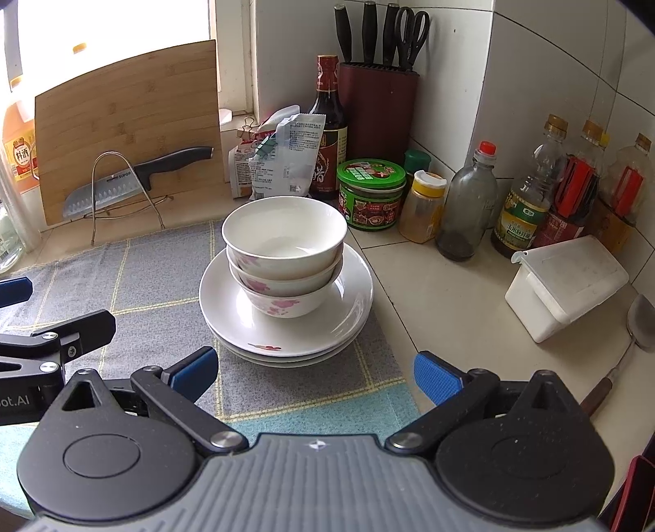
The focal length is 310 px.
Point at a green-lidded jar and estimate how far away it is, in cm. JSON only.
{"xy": [371, 185], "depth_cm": 39.7}
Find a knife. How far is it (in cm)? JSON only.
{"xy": [117, 187], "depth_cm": 39.6}
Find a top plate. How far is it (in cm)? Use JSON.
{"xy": [226, 307], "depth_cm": 31.3}
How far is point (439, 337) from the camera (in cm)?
32.3
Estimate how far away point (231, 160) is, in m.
0.473
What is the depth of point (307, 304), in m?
0.293
